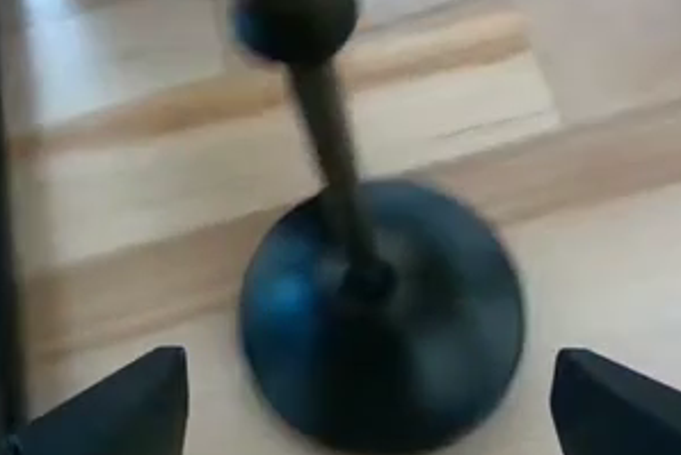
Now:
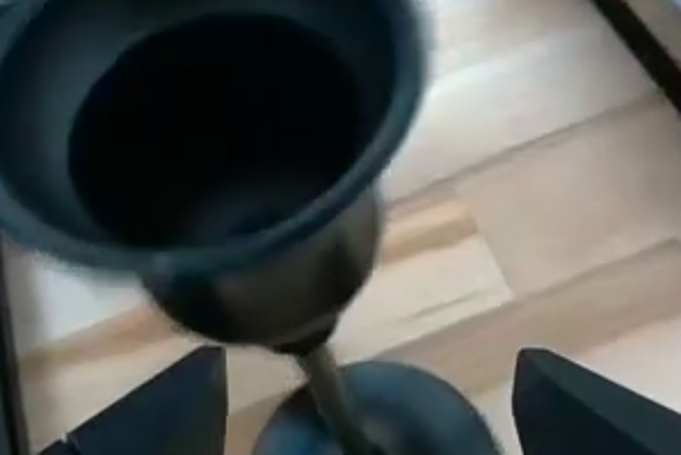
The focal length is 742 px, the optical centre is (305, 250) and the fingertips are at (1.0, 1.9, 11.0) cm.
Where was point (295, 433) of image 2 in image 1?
[297, 245]
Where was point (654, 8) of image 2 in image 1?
out of view
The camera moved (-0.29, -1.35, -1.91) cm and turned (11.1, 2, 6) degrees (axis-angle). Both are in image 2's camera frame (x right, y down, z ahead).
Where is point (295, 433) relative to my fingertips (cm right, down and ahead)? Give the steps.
In image 1: (297, 245)
Lens distortion: small
With the camera's turn undone = (297, 245) rotated by (-11.1, -2, -6) degrees = (278, 392)
Parallax in y = 392 - 433 = -41 px
Pixels from centre = 392 - 250 = 142 px
Depth = (focal length × move down - pixels from centre × move ahead) / parallax = (742 × (-1.35) - 142 × (-1.91)) / (-41) = (-1001.7 - (-271.22)) / (-41) = -730.48 / (-41) = 17.8 cm
Right of the camera = (x - centre x) × depth / focal length = (295 - 305) × 17.8 / 742 = -0.2 cm
Down from the camera = (y - centre y) × depth / focal length = (433 - 250) × 17.8 / 742 = 4.4 cm
From the fingertips = (right, down, depth) - fingertips = (-0.2, 4.4, 17.8) - (1.0, 1.9, 11.0) = (-1.2, 2.5, 6.8) cm
Is that point where the fingertips would close? no
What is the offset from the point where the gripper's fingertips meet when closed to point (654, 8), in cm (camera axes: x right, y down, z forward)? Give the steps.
In image 1: out of view, so can't triangulate
Estimated depth ≈ 21.8 cm
Right of the camera ≈ 10.4 cm
Down from the camera ≈ -7.2 cm
From the fingertips = (right, down, depth) - fingertips = (10.4, -7.2, 21.8) - (1.0, 1.9, 11.0) = (9.4, -9.1, 10.8) cm
Is that point where the fingertips would close? no
